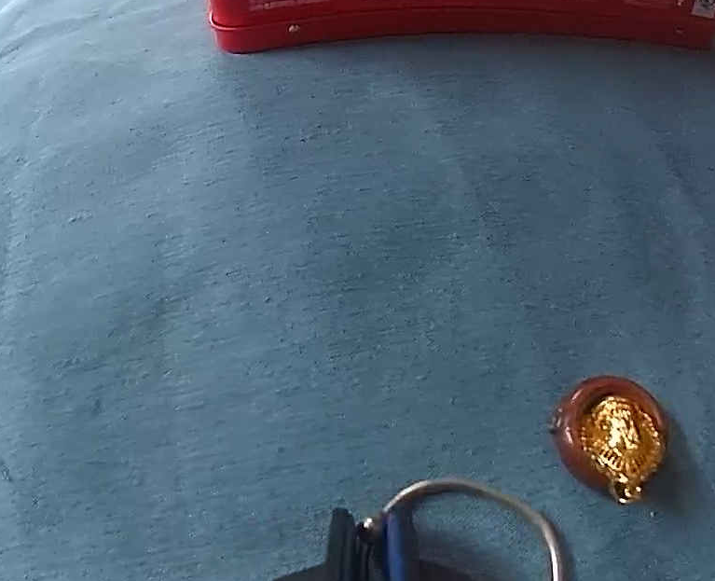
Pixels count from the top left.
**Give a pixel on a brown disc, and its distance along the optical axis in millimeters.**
(617, 438), 117 mm

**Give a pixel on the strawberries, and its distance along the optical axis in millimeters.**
Not found

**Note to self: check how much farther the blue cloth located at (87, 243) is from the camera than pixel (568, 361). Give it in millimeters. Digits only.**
26

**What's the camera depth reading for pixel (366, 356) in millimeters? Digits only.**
142

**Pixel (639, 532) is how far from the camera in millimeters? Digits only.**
114

